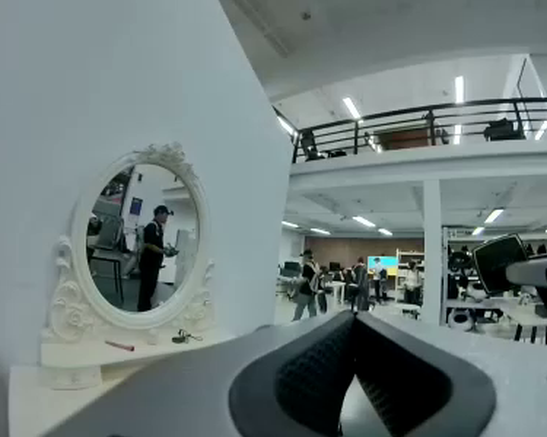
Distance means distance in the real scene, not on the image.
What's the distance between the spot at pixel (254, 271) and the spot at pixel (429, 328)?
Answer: 1.27 meters
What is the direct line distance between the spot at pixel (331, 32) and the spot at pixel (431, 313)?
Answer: 5.16 meters
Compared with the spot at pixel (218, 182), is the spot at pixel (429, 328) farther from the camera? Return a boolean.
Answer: false
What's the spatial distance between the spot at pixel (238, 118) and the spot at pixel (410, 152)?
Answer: 2.45 meters
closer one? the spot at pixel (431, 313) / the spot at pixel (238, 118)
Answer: the spot at pixel (238, 118)
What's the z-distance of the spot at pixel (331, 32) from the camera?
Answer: 3.44 meters
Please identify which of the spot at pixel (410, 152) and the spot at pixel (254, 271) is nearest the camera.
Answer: the spot at pixel (254, 271)
